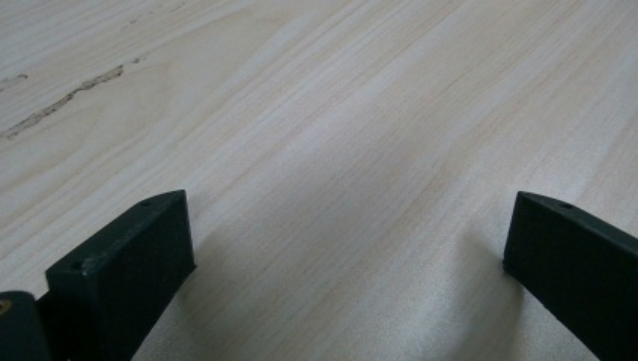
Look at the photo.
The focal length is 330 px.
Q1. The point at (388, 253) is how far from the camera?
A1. ~10.0cm.

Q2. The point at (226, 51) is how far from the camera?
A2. ~13.8cm.

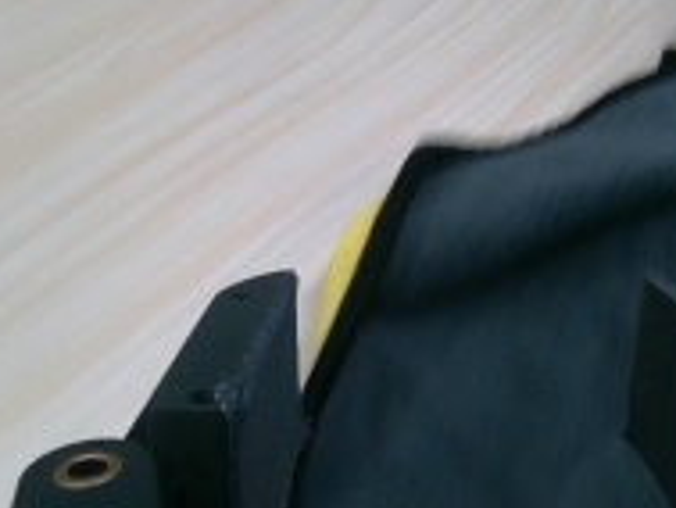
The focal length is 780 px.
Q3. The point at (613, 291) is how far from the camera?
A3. ~21.0cm.

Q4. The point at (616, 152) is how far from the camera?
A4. ~23.4cm.

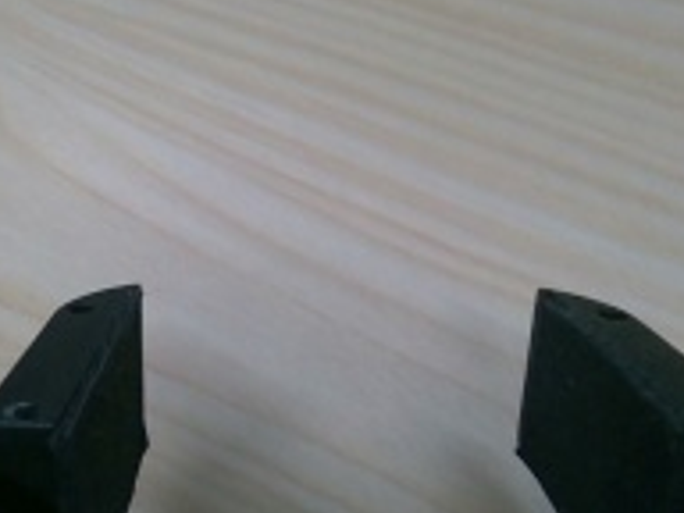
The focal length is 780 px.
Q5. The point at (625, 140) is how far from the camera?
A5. ~15.4cm.

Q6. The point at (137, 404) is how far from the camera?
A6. ~8.7cm.

